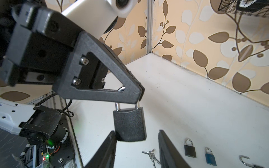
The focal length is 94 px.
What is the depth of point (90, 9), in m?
0.10
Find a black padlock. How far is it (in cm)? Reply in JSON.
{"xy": [129, 125], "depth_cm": 8.9}
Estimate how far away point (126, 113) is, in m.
0.09
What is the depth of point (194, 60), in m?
0.61
